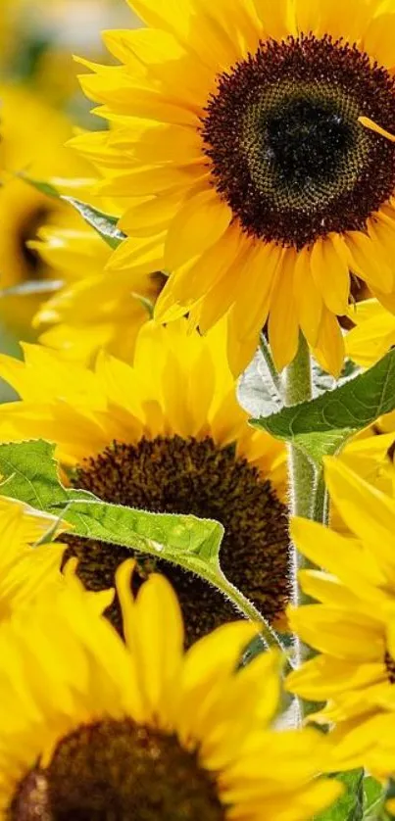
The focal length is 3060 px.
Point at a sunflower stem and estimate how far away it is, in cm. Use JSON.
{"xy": [300, 487], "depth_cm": 170.1}
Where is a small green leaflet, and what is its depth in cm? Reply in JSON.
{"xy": [84, 211], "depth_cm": 179.8}
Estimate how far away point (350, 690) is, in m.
1.448
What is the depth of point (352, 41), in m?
1.693
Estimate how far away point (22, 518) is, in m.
1.566
